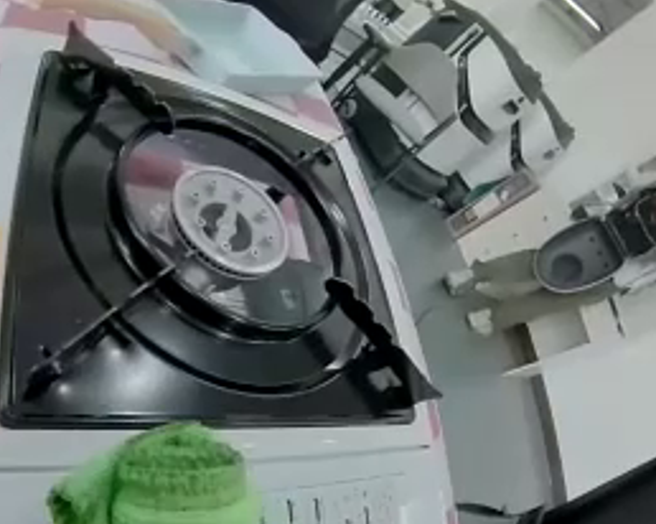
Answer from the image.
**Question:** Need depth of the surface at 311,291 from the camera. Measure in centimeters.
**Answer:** 20.8 cm.

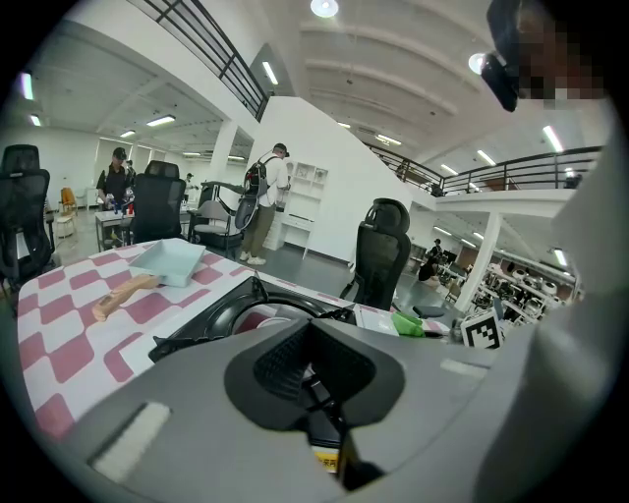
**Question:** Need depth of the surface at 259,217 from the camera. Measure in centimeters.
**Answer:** 191.6 cm.

